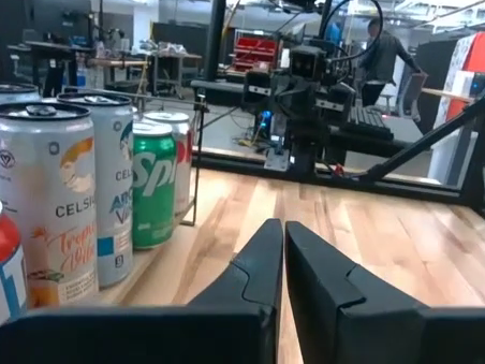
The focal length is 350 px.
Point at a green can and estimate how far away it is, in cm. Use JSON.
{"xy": [155, 153], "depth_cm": 33.7}
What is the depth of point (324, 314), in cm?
6.6
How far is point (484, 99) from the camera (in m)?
0.68
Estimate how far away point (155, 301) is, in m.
0.34
